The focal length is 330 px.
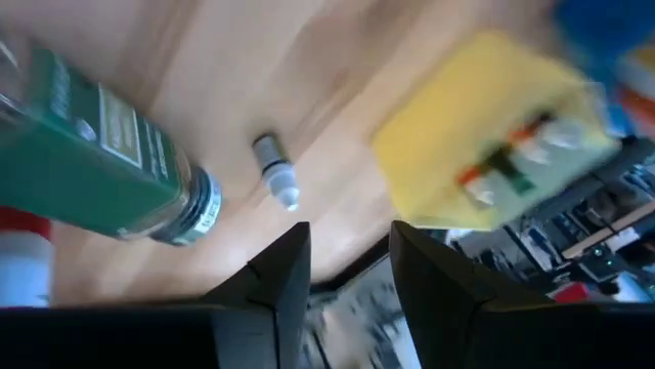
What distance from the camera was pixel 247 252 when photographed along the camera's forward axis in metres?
0.305

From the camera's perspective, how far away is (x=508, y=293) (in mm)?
61

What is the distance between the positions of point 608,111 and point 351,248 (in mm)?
275

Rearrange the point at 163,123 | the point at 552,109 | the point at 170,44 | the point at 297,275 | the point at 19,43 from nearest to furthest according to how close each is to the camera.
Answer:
the point at 297,275 → the point at 19,43 → the point at 170,44 → the point at 163,123 → the point at 552,109

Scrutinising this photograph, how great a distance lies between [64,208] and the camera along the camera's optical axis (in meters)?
0.129

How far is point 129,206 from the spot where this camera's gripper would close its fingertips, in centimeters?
10.0

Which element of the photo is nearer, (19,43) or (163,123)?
(19,43)

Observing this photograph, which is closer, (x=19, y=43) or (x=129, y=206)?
(x=19, y=43)

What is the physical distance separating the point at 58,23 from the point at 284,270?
124 mm

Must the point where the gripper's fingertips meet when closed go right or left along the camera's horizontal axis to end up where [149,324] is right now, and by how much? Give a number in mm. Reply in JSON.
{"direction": "left", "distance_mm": 29}

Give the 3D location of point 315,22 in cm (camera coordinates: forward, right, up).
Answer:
(15.9, -0.4, 7.7)

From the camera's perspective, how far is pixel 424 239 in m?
0.090

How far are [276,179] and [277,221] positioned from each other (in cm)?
10.5

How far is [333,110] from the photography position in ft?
0.690

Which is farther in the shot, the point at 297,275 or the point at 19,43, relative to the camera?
the point at 19,43

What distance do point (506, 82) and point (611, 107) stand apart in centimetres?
13.1

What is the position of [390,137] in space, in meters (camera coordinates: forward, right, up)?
(0.230, 0.045, 0.032)

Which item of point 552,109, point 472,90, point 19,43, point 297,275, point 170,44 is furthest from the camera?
point 552,109

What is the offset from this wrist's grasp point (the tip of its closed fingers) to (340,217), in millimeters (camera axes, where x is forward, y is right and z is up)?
(220, 4, -15)

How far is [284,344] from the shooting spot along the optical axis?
2.64 inches

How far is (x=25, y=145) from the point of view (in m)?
0.105

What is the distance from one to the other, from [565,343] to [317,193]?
24.0cm

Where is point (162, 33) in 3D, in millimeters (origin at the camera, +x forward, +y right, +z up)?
(135, -66, 61)

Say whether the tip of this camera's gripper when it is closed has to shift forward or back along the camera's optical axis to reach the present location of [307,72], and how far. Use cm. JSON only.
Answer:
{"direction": "forward", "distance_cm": 7.1}

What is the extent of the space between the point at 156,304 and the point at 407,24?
0.311 m

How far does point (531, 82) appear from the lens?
0.174m

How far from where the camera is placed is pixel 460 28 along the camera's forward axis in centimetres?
20.1
